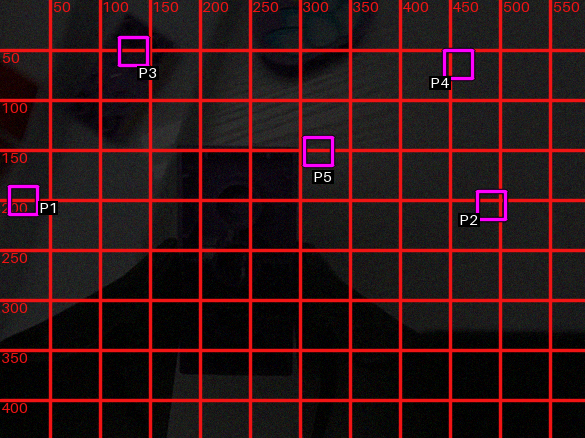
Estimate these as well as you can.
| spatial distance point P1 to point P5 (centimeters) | 16.1 |
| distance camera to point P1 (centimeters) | 24.8 |
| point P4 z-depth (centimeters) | 27.2 |
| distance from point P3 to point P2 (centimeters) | 21.1 |
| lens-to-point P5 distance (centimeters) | 27.4 |
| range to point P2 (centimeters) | 27.9 |
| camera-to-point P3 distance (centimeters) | 24.7 |
